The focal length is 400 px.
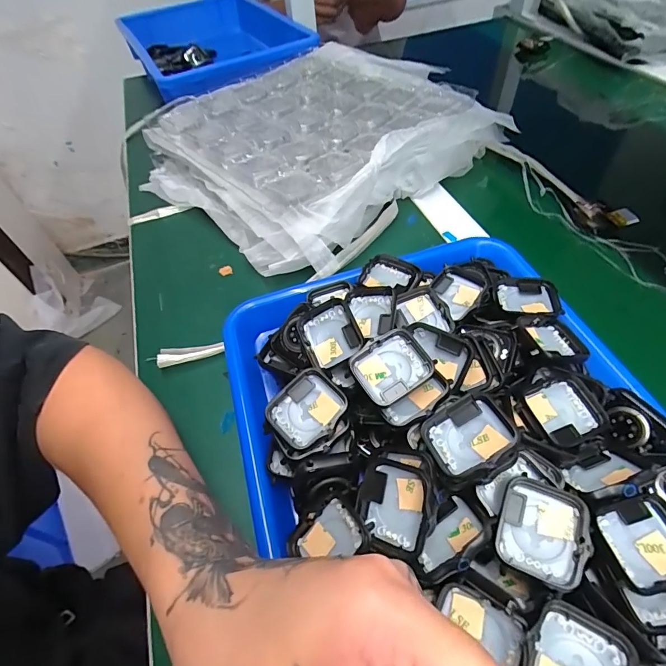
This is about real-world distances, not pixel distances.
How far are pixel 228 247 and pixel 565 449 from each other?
1.103ft

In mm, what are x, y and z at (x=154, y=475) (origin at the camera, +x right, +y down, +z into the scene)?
(-86, 69, 194)

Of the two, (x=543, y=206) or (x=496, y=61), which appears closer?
(x=543, y=206)

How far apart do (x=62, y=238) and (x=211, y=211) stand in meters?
1.338

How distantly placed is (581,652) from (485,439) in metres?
0.095

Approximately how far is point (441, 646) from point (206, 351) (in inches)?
10.38

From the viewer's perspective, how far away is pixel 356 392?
9.57 inches

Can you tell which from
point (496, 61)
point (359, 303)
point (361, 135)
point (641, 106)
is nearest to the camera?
point (359, 303)

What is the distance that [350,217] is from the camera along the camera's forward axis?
0.353m

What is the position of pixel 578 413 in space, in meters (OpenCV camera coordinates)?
(0.145, 0.048, 0.236)

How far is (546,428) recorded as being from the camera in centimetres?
22.9

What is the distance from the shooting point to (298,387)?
0.816ft

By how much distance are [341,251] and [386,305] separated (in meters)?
0.116

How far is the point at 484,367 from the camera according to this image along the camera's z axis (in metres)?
0.241

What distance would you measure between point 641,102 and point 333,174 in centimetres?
58.7

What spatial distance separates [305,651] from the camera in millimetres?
116

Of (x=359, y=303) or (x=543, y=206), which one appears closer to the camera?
(x=359, y=303)

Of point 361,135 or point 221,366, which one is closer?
point 221,366

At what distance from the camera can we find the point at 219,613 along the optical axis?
135 millimetres

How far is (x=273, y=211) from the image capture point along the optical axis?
34.6cm

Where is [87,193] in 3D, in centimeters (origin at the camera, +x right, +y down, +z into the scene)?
(-81.2, -46.0, 132.4)

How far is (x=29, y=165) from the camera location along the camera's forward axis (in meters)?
1.256

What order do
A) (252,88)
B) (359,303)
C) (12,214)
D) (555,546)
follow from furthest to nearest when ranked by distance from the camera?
(12,214), (252,88), (359,303), (555,546)
